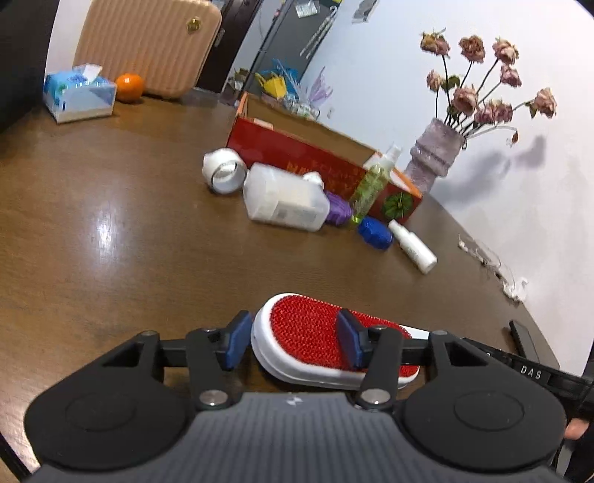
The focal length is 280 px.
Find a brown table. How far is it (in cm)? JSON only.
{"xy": [111, 223], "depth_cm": 19.5}
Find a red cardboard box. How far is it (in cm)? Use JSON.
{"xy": [297, 156], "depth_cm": 36.9}
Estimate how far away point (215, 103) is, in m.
0.615
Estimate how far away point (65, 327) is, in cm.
11.7
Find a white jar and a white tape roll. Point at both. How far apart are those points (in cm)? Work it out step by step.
White jar: pixel (286, 201), depth ≈ 28.0 cm
White tape roll: pixel (223, 171), depth ≈ 29.3 cm
Difference in the image plane ≈ 8.0 cm
Depth difference = 29.3 - 28.0 = 1.3 cm
Total distance = sqrt(difference in the image plane^2 + depth difference^2) = sqrt(8.0^2 + 1.3^2) = 8.1 cm
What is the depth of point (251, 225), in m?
0.282
